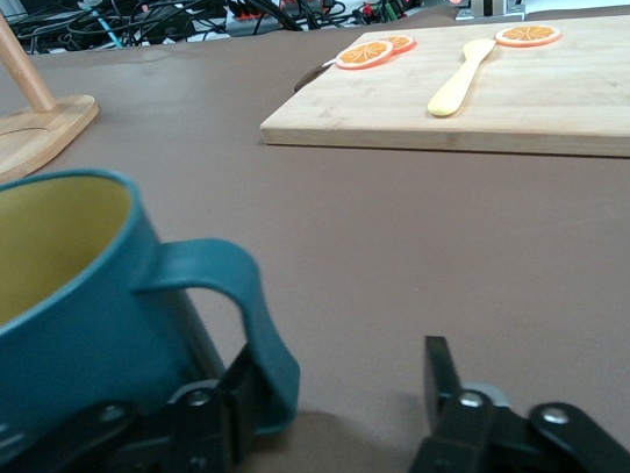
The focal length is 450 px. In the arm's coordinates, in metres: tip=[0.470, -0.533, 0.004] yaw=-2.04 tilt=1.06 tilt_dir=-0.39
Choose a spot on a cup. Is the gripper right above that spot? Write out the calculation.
Cup: at (101, 324)
Spot straight below the gripper: (353, 394)
Error right in the image ≈ -0.040 m
Error up in the image ≈ -0.032 m, ignoring height (the point only appears above the landing spot because of the viewpoint)
Image right, in the arm's axes = (cos(yaw), sin(yaw)) = (cos(-2.04), sin(-2.04)) = (-0.452, -0.892)
Image up, in the arm's axes = (-sin(yaw), cos(yaw)) = (0.892, -0.452)
Move = error right × image right + error up × image up = -0.040 × (-0.452, -0.892) + (-0.032) × (0.892, -0.452) = (-0.010, 0.050) m
Target = tip + move = (0.470, -0.533) + (-0.010, 0.050) = (0.460, -0.483) m
Distance to move = √((-0.010)² + 0.050²) = 0.051 m
Lined up (within 0.02 m)? 0.051 ≥ 0.02, so no
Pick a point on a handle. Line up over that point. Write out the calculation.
Handle: at (215, 264)
Spot straight below the gripper: (353, 394)
Error right in the image ≈ -0.021 m
Error up in the image ≈ -0.013 m, ignoring height (the point only appears above the landing spot because of the viewpoint)
Image right, in the arm's axes = (cos(yaw), sin(yaw)) = (cos(-2.04), sin(-2.04)) = (-0.452, -0.892)
Image up, in the arm's axes = (-sin(yaw), cos(yaw)) = (0.892, -0.452)
Move = error right × image right + error up × image up = -0.021 × (-0.452, -0.892) + (-0.013) × (0.892, -0.452) = (-0.002, 0.025) m
Target = tip + move = (0.470, -0.533) + (-0.002, 0.025) = (0.468, -0.508) m
Distance to move = √((-0.002)² + 0.025²) = 0.025 m
Already lined up (within 0.02 m)? 0.025 ≥ 0.02, so no
